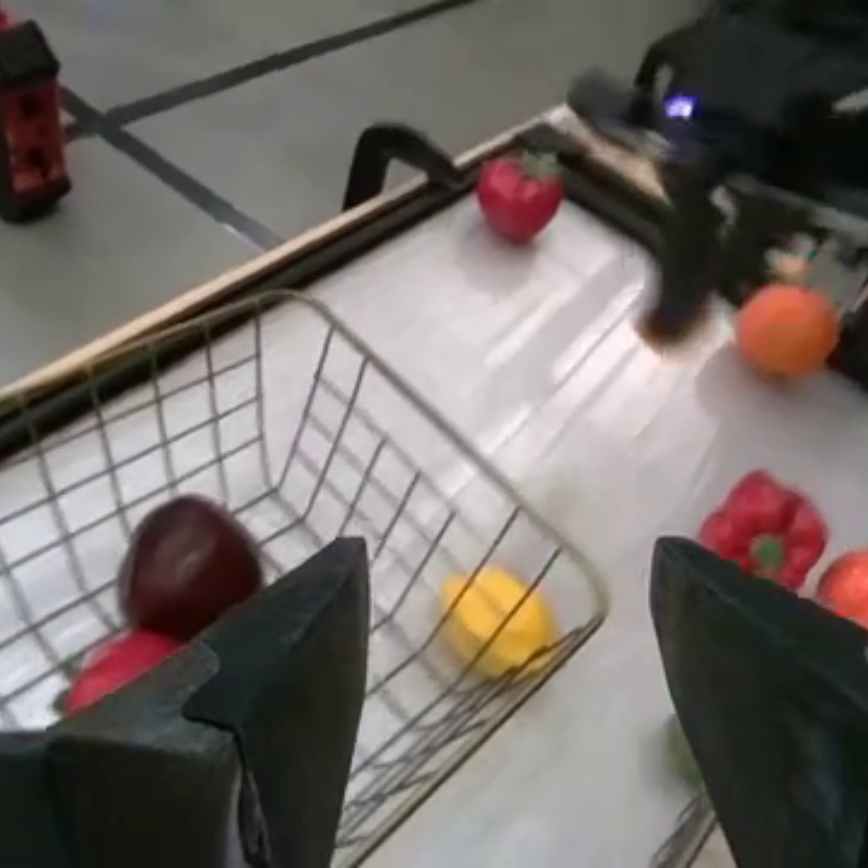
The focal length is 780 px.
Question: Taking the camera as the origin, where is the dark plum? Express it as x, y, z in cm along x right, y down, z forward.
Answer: (-11.0, 5.7, 35.1)

